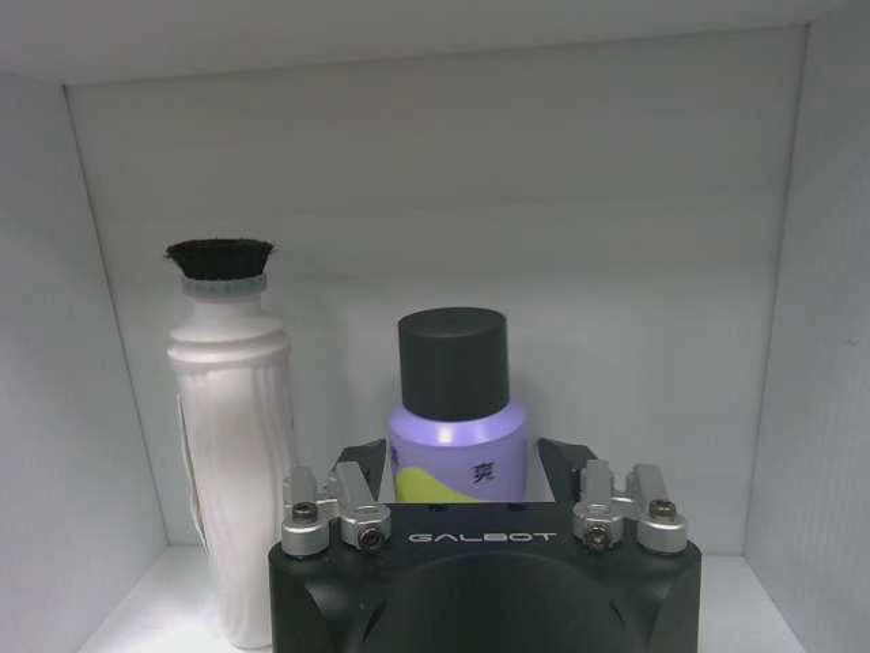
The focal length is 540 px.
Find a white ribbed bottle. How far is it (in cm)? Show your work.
Pixel: (231, 449)
Opposite edges: (185, 451), (292, 434)
Size in pixels = √((292 − 185)² + (451 − 434)²) = 108 px
Actual size ≈ 3.7 cm
Depth = focal length × actual size / size in pixels = 540 × 3.7 / 108 = 18.5 cm
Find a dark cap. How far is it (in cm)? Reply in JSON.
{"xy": [458, 407], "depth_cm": 16.7}
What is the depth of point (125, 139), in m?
0.22
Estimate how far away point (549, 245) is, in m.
0.21
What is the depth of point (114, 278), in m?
0.24
